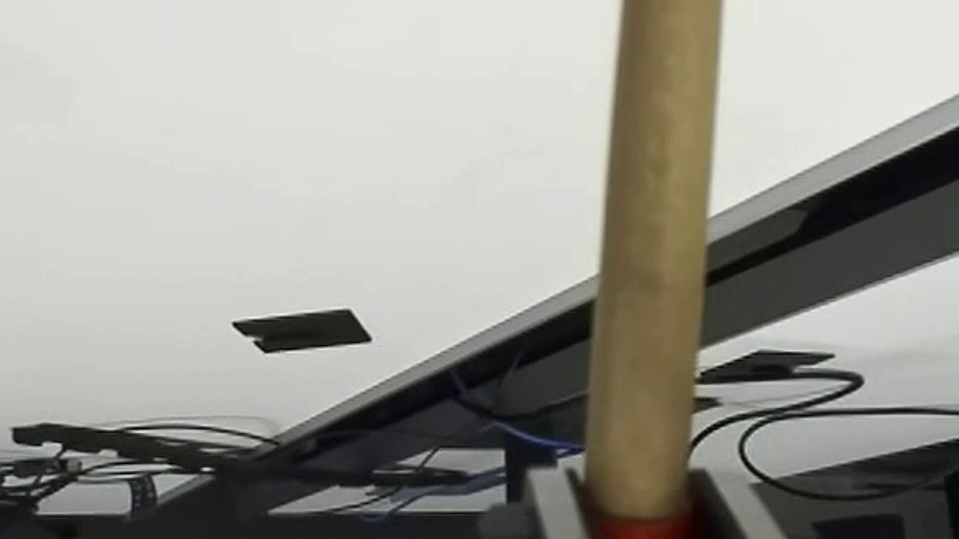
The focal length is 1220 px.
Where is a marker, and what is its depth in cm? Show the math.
Position in the image: (654, 228)
Opposite edges: (602, 251), (706, 258)
Size in pixels = sqrt((706 - 602)**2 + (258 - 251)**2) = 104 px
True size ~ 1.3 cm
Depth = focal length * true size / size in pixels = 1220 * 1.3 / 104 = 15.2 cm
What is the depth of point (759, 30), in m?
0.444
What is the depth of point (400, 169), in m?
0.542
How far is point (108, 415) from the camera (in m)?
0.997
